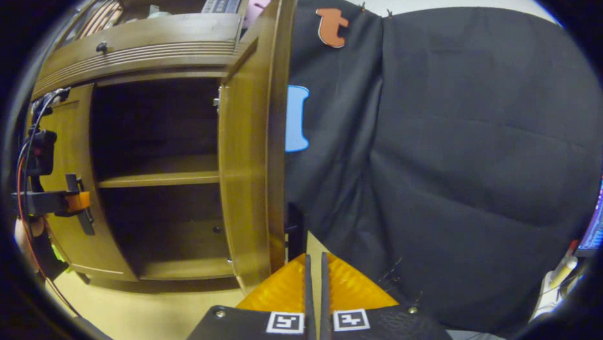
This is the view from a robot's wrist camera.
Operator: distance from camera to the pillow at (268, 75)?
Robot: I'd need a view that shows the pillow, and this one doesn't.
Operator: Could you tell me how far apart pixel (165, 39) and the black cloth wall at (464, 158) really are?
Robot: Going straight from pixel (165, 39) to the black cloth wall at (464, 158) covers 0.947 metres.
